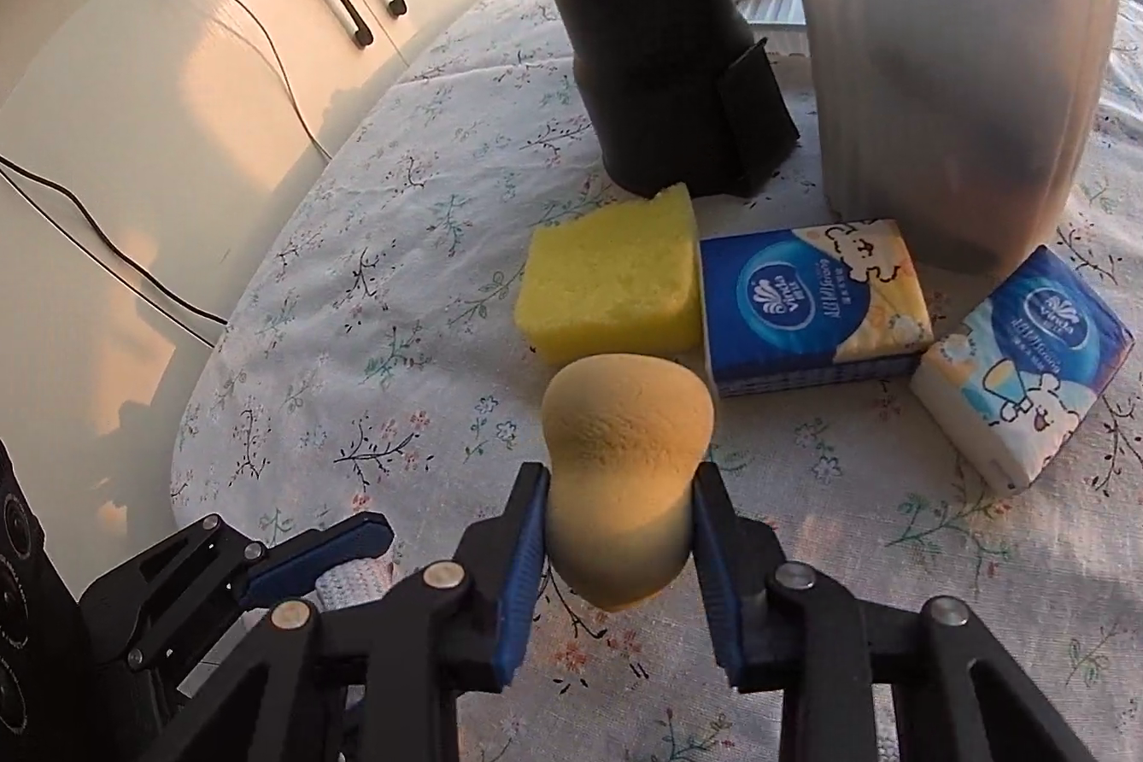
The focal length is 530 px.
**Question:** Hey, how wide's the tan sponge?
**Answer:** Something like 31 mm.

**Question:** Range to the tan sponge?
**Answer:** Roughly 108 mm.

